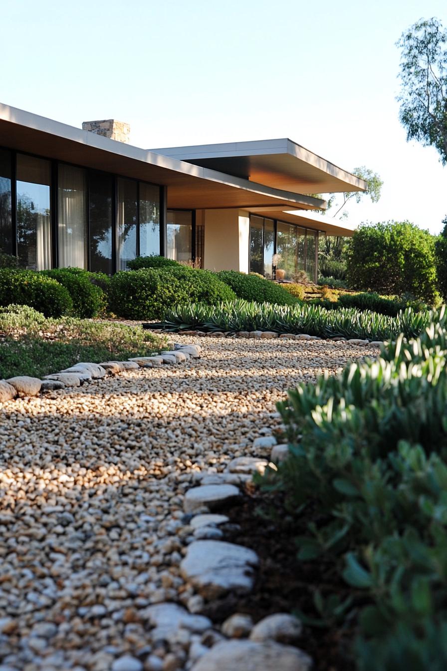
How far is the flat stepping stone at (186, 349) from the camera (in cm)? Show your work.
Opposite edges: (174, 349), (201, 350)
True size ≈ 33.4 cm
Size in pixels = √((201 − 174)² + (350 − 349)²) = 27 px
Focal length ≈ 590 px
Depth = focal length × true size ÷ size in pixels = 590 × 33.4 ÷ 27 = 729.9 cm
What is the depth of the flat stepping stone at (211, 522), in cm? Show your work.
Opposite edges: (189, 523), (228, 517)
True size ≈ 16.5 cm
Size in pixels = √((228 − 189)² + (523 − 517)²) = 39 px
Depth = focal length × true size ÷ size in pixels = 590 × 16.5 ÷ 39 = 249.6 cm
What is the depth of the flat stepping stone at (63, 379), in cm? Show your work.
Opposite edges: (43, 379), (79, 379)
True size ≈ 33.9 cm
Size in pixels = 79 − 43 = 36 px
Depth = focal length × true size ÷ size in pixels = 590 × 33.9 ÷ 36 = 555.6 cm
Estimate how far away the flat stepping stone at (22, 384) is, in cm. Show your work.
Opposite edges: (6, 381), (41, 381)
True size ≈ 30.4 cm
Size in pixels = 41 − 6 = 35 px
Depth = focal length × true size ÷ size in pixels = 590 × 30.4 ÷ 35 = 512.5 cm
